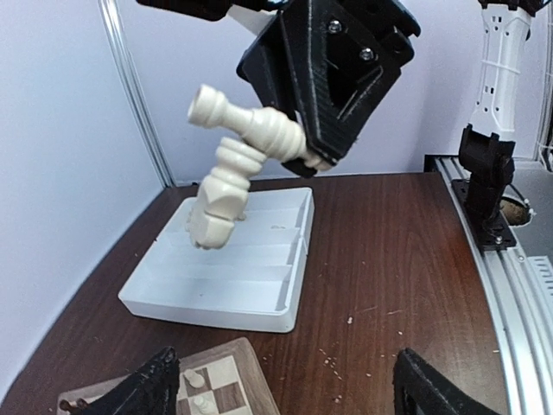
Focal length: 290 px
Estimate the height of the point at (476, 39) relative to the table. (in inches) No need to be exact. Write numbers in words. Eleven inches.
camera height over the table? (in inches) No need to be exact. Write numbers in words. Twelve inches.
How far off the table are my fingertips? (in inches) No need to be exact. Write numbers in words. Eight inches.
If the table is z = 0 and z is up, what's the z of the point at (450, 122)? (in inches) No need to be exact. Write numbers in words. Four inches.
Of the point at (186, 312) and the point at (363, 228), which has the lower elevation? The point at (363, 228).
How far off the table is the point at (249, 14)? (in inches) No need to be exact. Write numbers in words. Thirteen inches.
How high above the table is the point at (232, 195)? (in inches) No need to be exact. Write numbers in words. Ten inches.
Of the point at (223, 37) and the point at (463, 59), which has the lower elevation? The point at (463, 59).
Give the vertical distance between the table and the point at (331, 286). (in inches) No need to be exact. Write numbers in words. Zero inches.
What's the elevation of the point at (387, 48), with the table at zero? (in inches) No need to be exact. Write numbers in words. Twelve inches.
